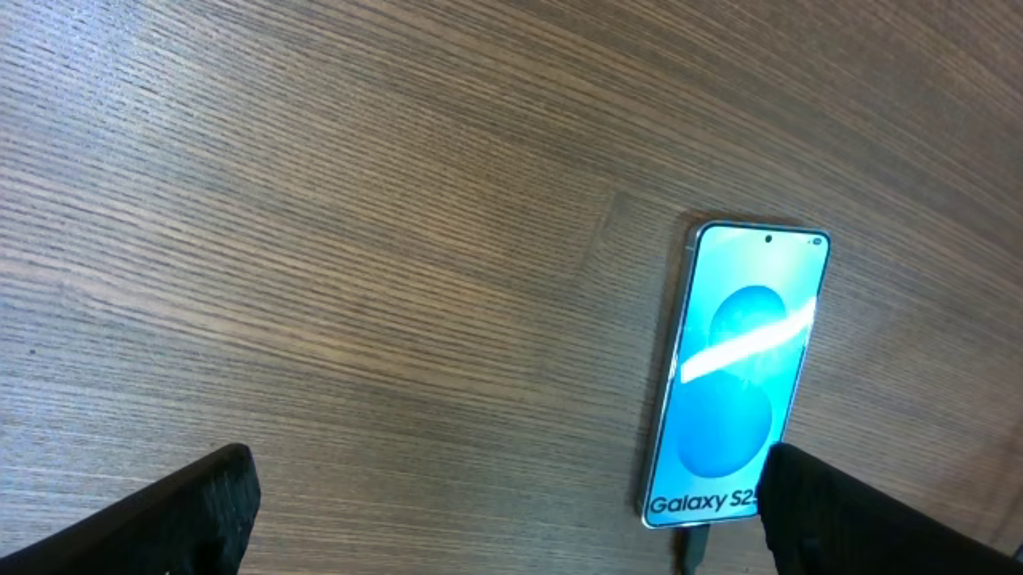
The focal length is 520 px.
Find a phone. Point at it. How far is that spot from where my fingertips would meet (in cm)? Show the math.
Where the fingertips would meet: pixel (507, 472), depth ≈ 9.5 cm
Phone: pixel (758, 262), depth ≈ 22.2 cm
Ahead = object depth - fingertip depth = 22.2 - 9.5 = 12.7 cm
Right of the fingertips ≈ 10.6 cm
Down from the fingertips ≈ -4.5 cm
Distance = √(ahead² + right² + down²) = √(12.7² + 10.6² + (-4.5)²) = 17.1 cm
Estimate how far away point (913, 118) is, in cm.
23.6
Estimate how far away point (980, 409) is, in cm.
30.3
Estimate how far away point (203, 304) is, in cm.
17.3
